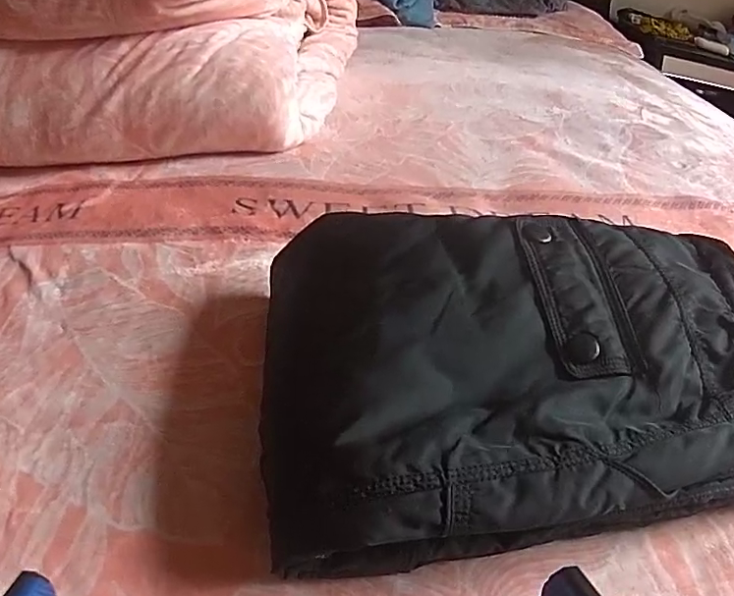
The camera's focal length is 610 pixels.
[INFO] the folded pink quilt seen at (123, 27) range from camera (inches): 25.2
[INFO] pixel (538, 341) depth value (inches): 12.6
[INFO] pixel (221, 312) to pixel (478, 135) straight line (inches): 18.5
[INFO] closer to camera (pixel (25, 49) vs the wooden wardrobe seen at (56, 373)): no wooden wardrobe visible
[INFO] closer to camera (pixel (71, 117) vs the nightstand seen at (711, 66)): pixel (71, 117)
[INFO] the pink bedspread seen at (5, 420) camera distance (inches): 13.8
